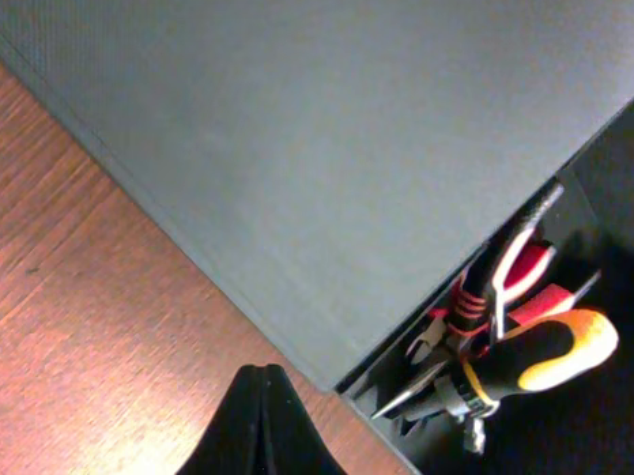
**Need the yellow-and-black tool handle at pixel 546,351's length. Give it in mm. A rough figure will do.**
111 mm

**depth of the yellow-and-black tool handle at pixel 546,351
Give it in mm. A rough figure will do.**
205 mm

